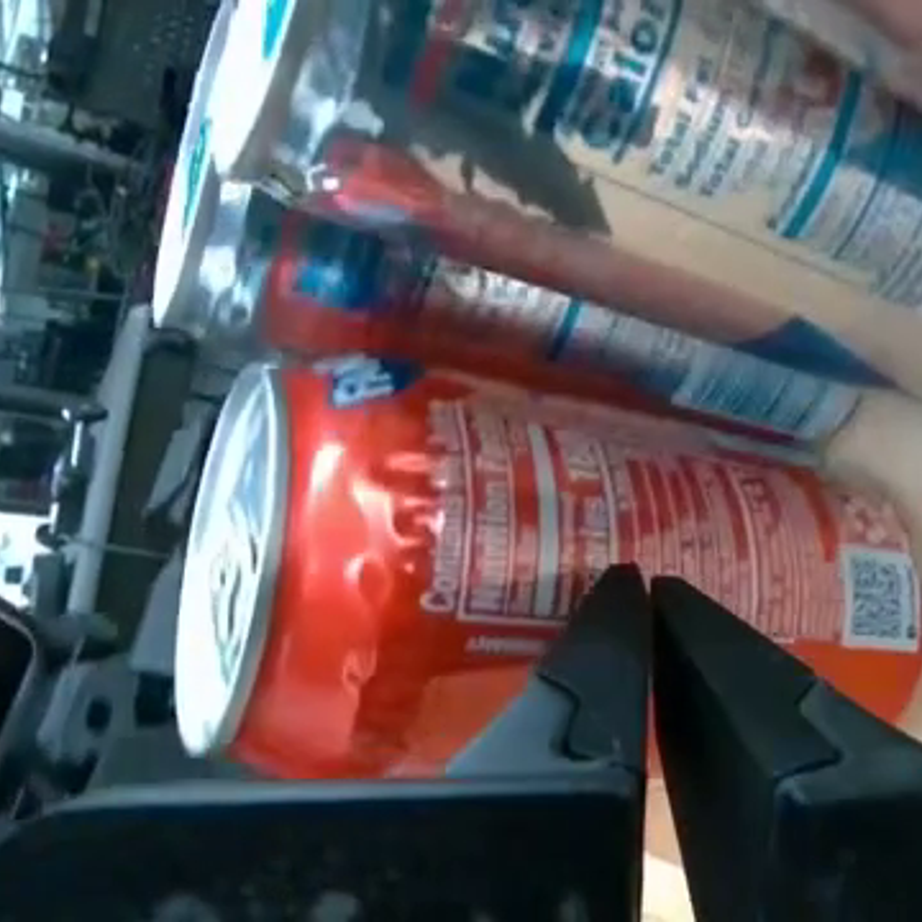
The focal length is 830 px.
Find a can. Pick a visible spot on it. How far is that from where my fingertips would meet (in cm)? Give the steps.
Where the fingertips would meet: at (664, 601), depth ~ 10.9 cm
Can: at (428, 498), depth ~ 10.7 cm
Ahead = object depth - fingertip depth = 10.7 - 10.9 = -0.2 cm
Right of the fingertips ~ -3.1 cm
Down from the fingertips ~ -1.4 cm
Total distance = sqrt(ahead**2 + right**2 + down**2) = sqrt((-0.2)**2 + (-3.1)**2 + (-1.4)**2) = 3.4 cm
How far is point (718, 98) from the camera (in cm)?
8.9
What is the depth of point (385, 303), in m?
0.124
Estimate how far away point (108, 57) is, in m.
1.880
